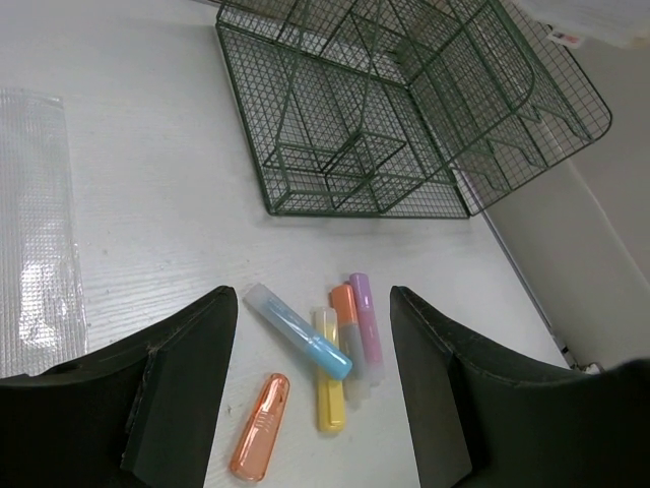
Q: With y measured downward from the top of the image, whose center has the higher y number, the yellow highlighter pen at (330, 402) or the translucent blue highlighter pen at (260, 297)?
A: the yellow highlighter pen
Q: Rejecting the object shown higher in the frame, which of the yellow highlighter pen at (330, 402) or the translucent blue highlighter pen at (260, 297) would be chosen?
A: the yellow highlighter pen
